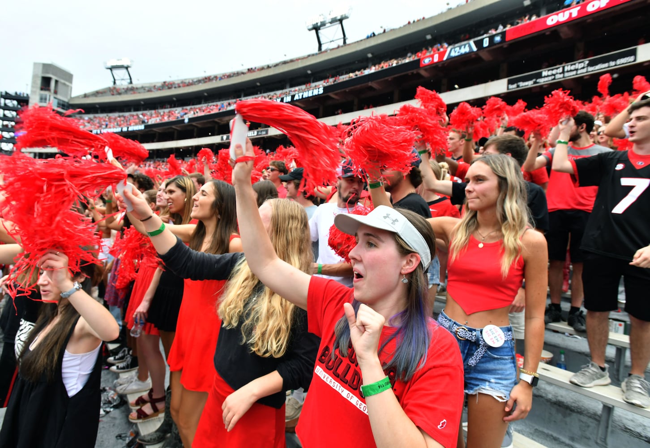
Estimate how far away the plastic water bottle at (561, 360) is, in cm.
354.1
